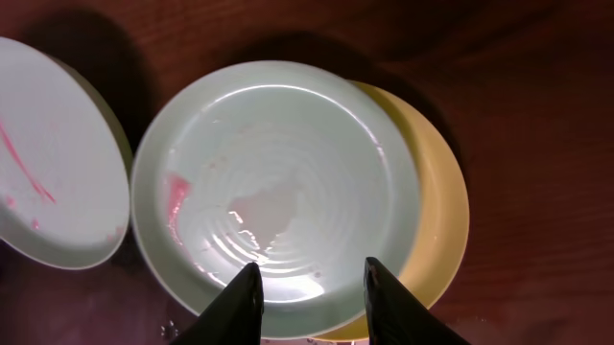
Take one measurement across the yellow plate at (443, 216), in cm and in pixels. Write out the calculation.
Physical size ≈ 12.9 cm
Edge pixels: (402, 99), (445, 289)
Size in pixels = √((445 - 402)² + (289 - 99)²) = 195 px
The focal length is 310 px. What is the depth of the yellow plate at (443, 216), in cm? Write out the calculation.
Depth = focal length · physical size / size in pixels = 310 · 12.9 / 195 = 20.5 cm
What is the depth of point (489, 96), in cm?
19.9
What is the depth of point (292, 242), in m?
0.211
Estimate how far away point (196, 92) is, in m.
0.190
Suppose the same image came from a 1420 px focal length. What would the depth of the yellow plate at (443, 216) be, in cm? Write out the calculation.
Depth = focal length · physical size / size in pixels = 1420 · 12.9 / 195 = 93.9 cm
